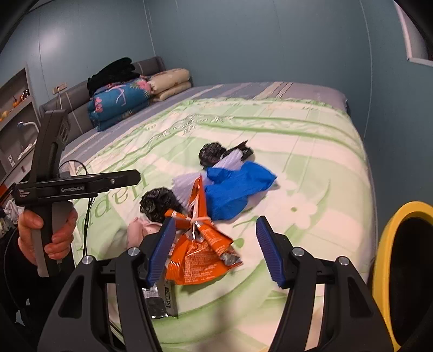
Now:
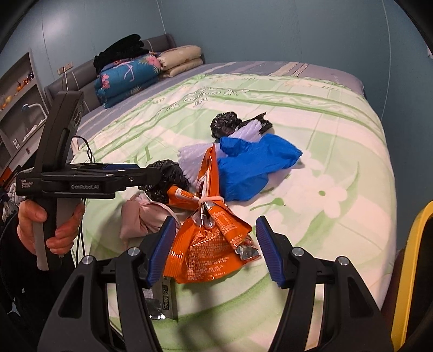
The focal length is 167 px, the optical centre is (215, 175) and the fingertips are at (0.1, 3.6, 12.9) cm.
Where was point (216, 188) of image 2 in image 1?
[204, 210]
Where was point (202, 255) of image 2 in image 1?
[195, 263]
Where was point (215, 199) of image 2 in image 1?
[204, 218]
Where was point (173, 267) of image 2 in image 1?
[172, 272]
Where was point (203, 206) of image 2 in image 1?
[194, 225]
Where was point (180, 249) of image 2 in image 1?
[178, 258]
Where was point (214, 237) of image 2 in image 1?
[204, 248]
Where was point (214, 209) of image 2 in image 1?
[203, 227]
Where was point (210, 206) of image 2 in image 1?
[199, 224]
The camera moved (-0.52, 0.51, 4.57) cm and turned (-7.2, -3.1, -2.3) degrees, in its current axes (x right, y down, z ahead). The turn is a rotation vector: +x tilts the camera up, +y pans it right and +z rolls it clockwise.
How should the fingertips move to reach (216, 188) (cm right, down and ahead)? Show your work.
Match in image 1: (204, 210)
Lens distortion: small
With the camera's turn undone = (204, 210) rotated by (7.2, 3.1, 2.3) degrees = (212, 188)
Parallax in x = 212 - 216 = -4 px, too small to triangulate
Depth ~ 17.0 cm
Right of the camera = (x - centre x) * depth / focal length = (216 - 215) * 17.0 / 167 = 0.1 cm
Down from the camera = (y - centre y) * depth / focal length = (188 - 175) * 17.0 / 167 = 1.3 cm
From the fingertips = (right, down, depth) - fingertips = (0.1, 1.3, 17.0) - (0.1, 3.6, 12.9) = (0.0, -2.3, 4.1) cm
Between the fingers? no
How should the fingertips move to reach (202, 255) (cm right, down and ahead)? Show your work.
Match in image 1: (195, 263)
Lens distortion: too large to triangulate
Depth ~ 13.7 cm
Right of the camera ~ -1.2 cm
Down from the camera ~ 7.1 cm
From the fingertips = (right, down, depth) - fingertips = (-1.2, 7.1, 13.7) - (0.1, 3.6, 12.9) = (-1.3, 3.5, 0.8) cm
Between the fingers? no
